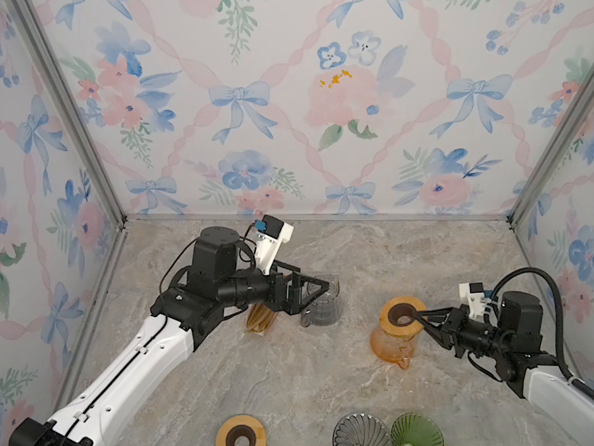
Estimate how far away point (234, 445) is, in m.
0.83
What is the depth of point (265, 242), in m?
0.68
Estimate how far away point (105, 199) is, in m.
1.18
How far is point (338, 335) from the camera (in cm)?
100.2
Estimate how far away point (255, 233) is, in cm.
67.6
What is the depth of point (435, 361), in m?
0.96
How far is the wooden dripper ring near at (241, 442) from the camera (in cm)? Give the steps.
Edge pixels: (215, 442), (267, 442)
Real size ~ 10.3 cm
Size in the image = 267 - 215 = 52 px
Focal length ~ 410 px
Depth = focal length * real size / size in the image = 410 * 10.3 / 52 = 81.2 cm
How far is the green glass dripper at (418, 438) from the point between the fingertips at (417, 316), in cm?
24.1
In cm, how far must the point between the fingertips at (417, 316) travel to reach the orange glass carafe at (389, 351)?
15.5
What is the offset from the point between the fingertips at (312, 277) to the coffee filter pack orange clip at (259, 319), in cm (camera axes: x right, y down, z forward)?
-11.2, 10.7, 22.9
